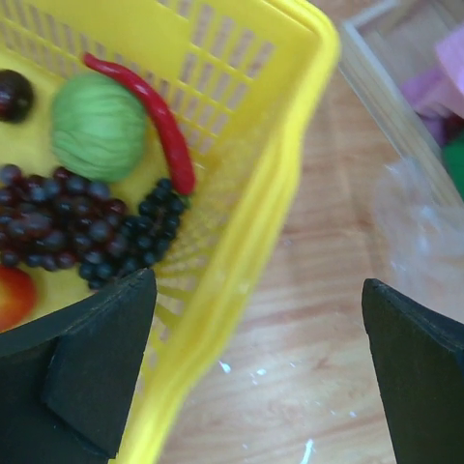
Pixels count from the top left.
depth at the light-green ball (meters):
0.32
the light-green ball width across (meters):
0.08
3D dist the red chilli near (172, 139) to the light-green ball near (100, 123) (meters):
0.07
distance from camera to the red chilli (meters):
0.37
